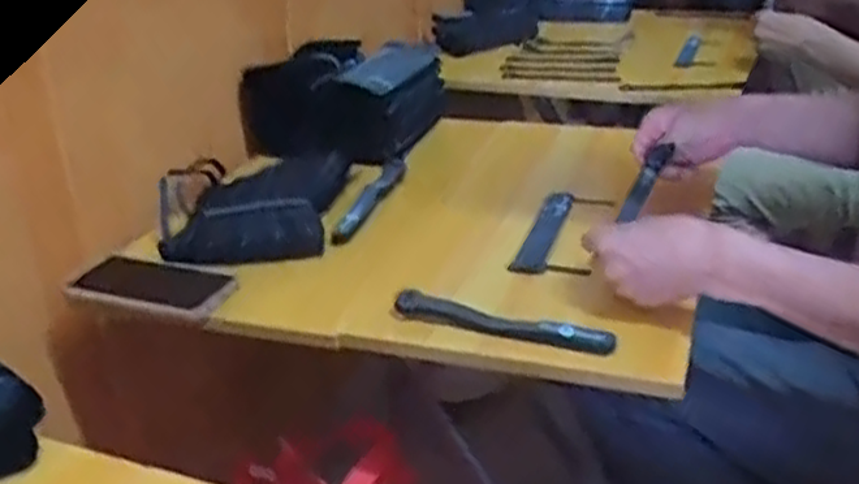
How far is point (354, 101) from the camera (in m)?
1.173
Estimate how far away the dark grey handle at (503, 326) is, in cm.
77.4
